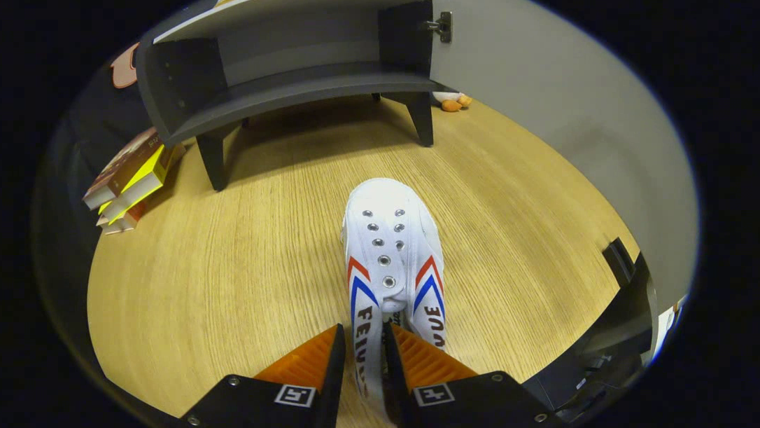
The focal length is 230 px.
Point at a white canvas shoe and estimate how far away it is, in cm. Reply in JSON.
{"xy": [411, 301], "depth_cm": 13.2}
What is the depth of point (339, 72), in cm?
24.0
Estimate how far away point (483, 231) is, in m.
0.212
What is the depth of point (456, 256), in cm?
19.6
